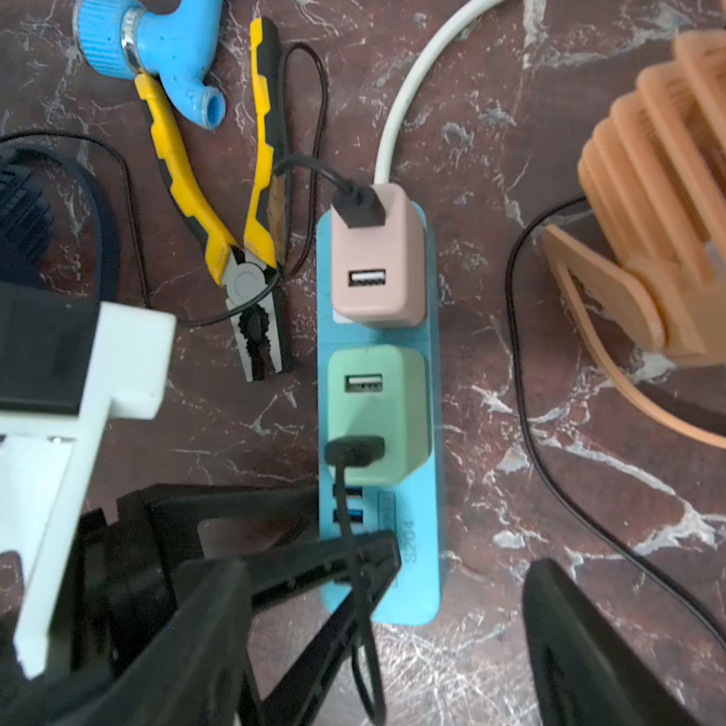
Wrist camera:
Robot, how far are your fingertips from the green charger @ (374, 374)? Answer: 73 millimeters.
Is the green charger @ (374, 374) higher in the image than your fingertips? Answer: Yes.
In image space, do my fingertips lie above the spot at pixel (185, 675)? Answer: Yes.
